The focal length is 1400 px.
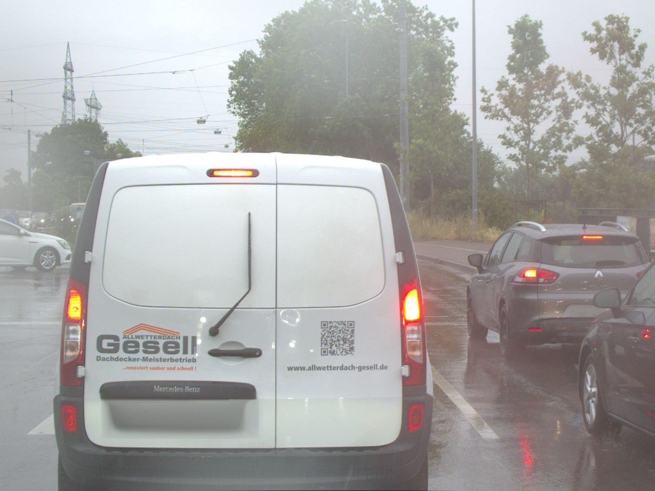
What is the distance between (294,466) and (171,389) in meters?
0.64

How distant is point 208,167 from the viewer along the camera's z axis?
624 cm

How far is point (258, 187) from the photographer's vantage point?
20.3 feet

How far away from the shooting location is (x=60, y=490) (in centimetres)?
608

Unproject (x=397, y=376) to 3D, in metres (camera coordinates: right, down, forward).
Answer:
(0.31, 0.58, 6.21)

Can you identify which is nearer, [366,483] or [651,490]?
[366,483]

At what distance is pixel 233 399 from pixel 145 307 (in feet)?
1.83

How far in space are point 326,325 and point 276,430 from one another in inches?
20.1

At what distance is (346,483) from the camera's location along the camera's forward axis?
615 cm

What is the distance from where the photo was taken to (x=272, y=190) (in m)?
6.25

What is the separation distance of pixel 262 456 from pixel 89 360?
2.87ft

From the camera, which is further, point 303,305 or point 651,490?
point 651,490

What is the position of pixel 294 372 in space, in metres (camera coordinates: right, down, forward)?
(-0.14, 0.56, 6.18)

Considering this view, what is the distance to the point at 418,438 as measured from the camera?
6.26 metres

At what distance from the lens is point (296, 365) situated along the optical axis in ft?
20.2

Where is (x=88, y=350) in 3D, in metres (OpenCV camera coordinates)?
(-1.05, 0.46, 6.18)

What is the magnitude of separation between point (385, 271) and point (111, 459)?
1.46 meters

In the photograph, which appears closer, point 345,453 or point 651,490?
point 345,453

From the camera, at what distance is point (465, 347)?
6277 millimetres

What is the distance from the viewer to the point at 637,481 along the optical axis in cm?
826

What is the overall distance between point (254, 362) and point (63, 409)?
872mm
